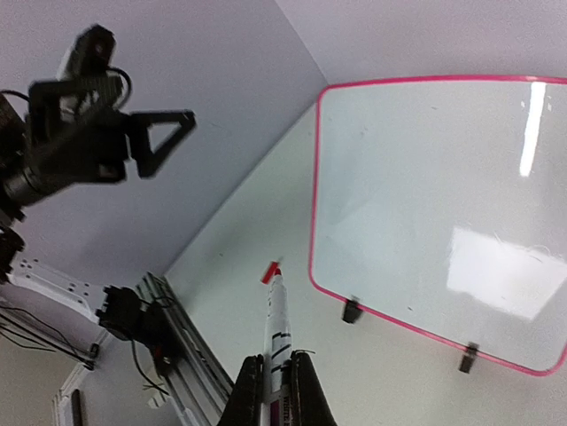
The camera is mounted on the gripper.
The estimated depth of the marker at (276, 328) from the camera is 10.5 centimeters.
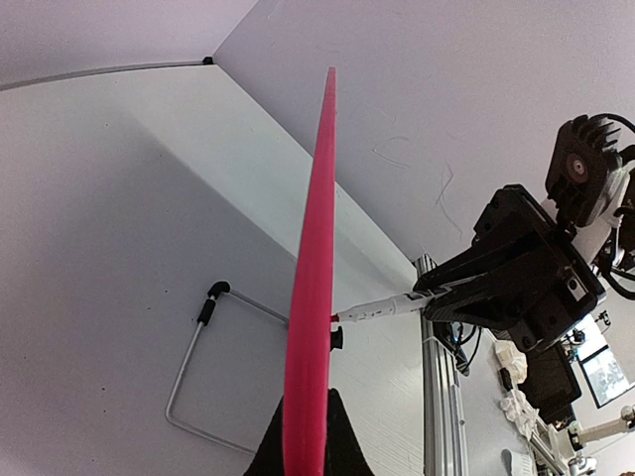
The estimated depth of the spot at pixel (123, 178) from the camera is 32.3 centimeters.
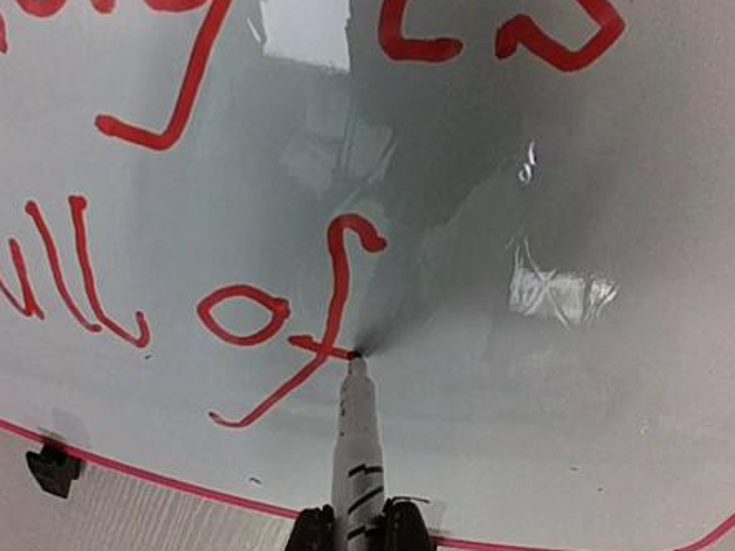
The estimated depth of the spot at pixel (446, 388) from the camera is 14.8 centimeters.
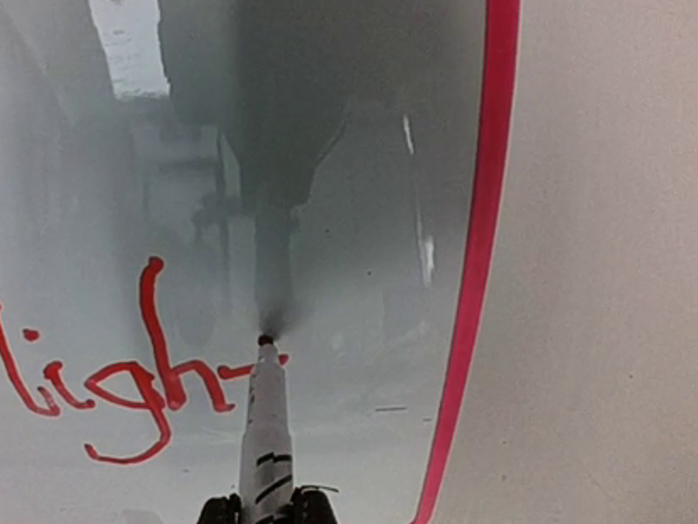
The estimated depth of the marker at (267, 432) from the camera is 11.1 centimeters.
